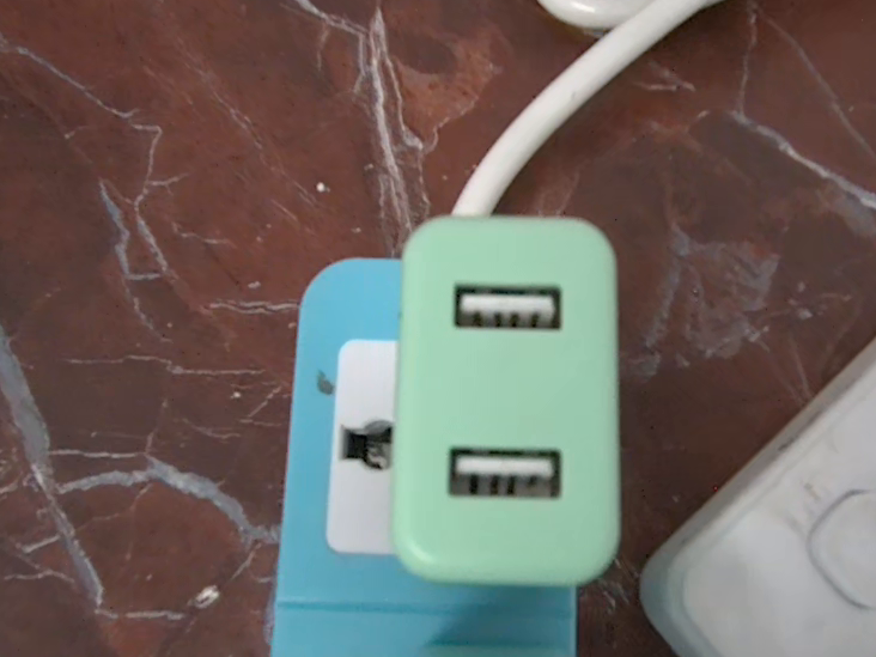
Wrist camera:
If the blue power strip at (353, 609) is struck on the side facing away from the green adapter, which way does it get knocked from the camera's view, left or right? Right
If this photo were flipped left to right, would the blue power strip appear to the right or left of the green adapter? Right
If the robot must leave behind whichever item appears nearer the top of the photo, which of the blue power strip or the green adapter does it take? The blue power strip
